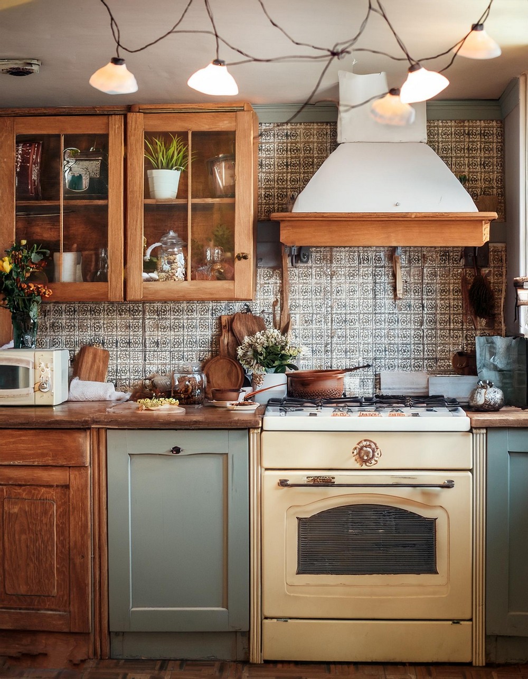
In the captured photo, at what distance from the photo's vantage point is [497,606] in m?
2.21

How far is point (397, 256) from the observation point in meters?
2.86

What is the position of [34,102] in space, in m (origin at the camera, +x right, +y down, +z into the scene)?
(-1.04, -1.07, 2.79)

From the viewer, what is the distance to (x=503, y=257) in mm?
2854

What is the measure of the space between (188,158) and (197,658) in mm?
1997

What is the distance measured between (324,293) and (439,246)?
0.56m

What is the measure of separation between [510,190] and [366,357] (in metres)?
0.98

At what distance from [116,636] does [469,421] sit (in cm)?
152

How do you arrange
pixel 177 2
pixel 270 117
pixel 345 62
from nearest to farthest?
pixel 177 2
pixel 345 62
pixel 270 117

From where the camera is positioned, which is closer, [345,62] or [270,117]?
[345,62]

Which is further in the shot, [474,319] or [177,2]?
[474,319]

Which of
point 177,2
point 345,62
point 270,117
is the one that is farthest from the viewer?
point 270,117

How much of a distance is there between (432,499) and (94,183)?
190cm

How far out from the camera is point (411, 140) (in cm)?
267

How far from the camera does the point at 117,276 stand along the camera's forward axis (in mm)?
2664

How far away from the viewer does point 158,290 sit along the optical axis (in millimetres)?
2658

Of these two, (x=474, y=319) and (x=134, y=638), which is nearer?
(x=134, y=638)

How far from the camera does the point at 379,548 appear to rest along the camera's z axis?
2.23 m

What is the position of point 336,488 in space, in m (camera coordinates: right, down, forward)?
(0.26, 0.54, 2.23)

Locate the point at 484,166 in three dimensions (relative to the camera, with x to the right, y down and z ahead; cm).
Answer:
(102, -80, 286)

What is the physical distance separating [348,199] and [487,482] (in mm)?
1222

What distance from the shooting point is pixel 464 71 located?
98.0 inches

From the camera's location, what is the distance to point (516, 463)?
2.21 meters
